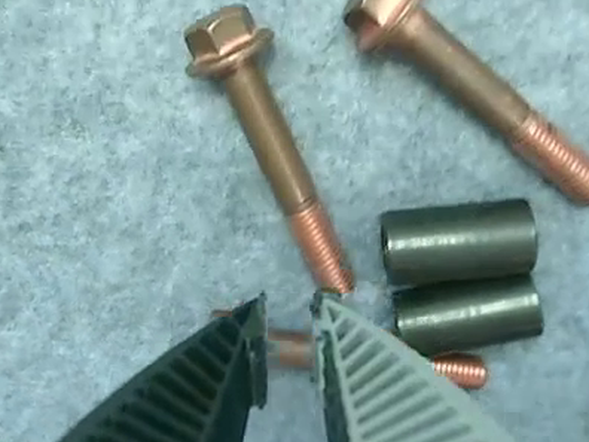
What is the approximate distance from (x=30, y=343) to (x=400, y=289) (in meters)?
0.103

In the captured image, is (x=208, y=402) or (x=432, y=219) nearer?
(x=208, y=402)

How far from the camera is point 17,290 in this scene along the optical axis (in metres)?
0.180

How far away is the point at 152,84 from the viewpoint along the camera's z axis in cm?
15.9

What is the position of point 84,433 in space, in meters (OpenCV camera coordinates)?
(-0.030, 0.030, 0.096)

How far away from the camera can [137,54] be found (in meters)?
0.157

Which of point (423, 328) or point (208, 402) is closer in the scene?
point (208, 402)

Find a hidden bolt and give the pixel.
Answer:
[458,372]

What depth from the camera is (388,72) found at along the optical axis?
0.156m

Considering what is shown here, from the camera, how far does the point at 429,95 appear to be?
0.157 m

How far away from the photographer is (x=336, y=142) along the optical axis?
162mm

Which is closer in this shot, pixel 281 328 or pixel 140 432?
pixel 140 432

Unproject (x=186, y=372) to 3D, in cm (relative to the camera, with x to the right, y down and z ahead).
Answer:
(-1.8, 2.5, 11.0)

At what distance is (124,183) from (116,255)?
20 mm

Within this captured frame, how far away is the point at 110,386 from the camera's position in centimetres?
18.9

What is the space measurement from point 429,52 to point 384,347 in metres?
0.068

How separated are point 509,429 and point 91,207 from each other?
129 mm

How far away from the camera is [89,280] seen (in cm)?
17.8
